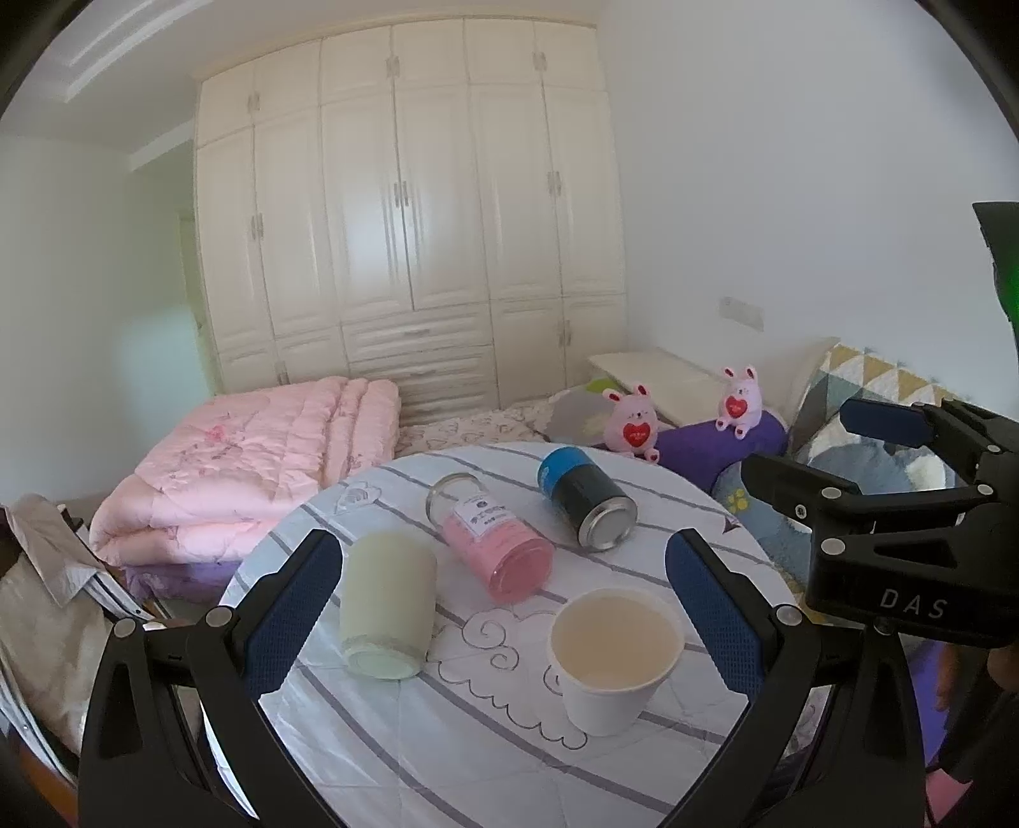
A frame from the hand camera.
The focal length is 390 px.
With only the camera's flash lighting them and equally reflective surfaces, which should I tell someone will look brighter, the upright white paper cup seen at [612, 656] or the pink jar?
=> the upright white paper cup
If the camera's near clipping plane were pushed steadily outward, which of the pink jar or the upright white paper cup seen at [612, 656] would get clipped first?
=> the upright white paper cup
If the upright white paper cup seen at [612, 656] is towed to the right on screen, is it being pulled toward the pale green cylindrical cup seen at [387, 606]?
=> no
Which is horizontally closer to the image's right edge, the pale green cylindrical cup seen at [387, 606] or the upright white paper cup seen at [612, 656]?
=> the upright white paper cup
